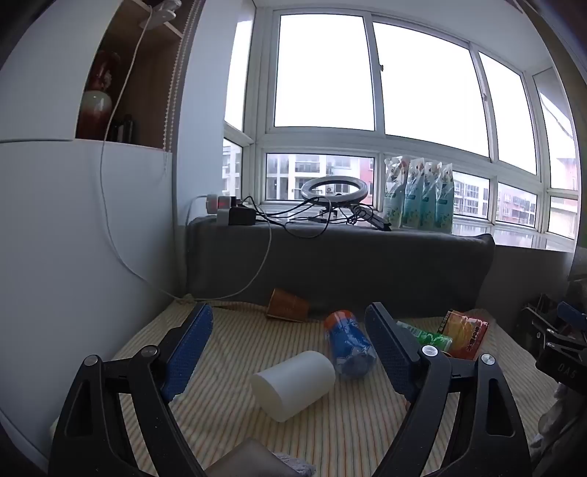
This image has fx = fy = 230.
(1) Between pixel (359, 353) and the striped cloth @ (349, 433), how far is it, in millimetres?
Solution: 119
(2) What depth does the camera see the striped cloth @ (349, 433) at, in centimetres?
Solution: 20
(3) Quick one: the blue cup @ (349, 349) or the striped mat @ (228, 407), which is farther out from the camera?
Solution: blue cup
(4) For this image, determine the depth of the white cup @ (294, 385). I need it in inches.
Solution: 9
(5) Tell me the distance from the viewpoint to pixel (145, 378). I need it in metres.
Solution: 0.05
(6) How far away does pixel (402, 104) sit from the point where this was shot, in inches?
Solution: 41
